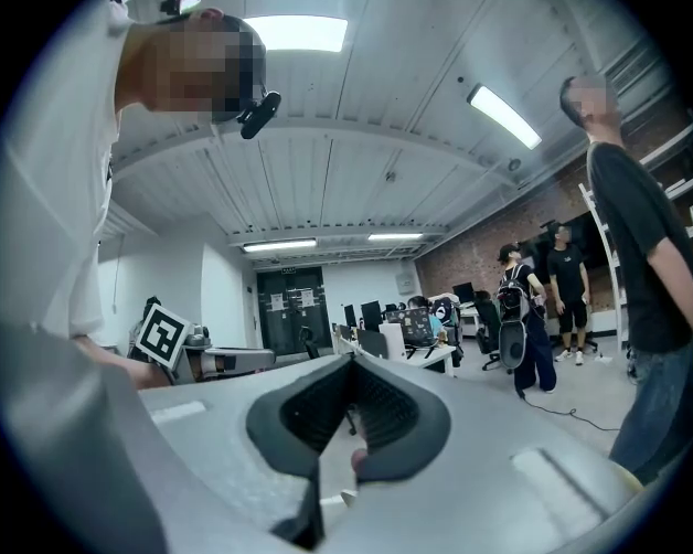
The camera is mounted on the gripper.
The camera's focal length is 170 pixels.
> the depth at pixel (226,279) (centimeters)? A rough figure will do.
252cm.
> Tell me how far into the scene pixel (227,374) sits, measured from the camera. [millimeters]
181mm.
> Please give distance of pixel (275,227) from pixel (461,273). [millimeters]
4170mm.
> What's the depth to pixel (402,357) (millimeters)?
1163mm.
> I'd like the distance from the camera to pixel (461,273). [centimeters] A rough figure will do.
348cm.
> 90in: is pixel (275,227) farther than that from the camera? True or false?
True.
